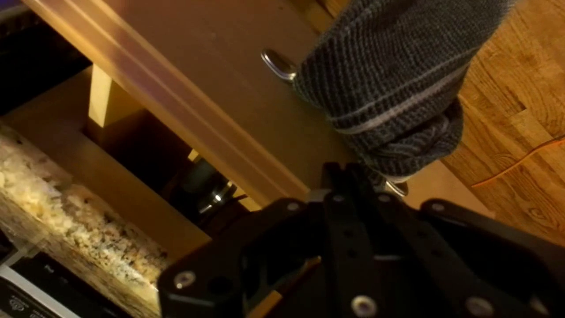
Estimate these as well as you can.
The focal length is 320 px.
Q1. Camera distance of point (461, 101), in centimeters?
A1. Estimated at 98 cm.

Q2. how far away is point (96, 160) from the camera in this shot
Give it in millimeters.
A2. About 276 mm from the camera.

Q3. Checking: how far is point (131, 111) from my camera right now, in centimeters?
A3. It's about 30 cm away.

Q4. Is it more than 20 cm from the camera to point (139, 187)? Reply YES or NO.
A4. YES.

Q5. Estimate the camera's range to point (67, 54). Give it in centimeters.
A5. About 28 cm from the camera.

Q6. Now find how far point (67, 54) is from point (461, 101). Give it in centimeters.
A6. Looks like 101 cm.

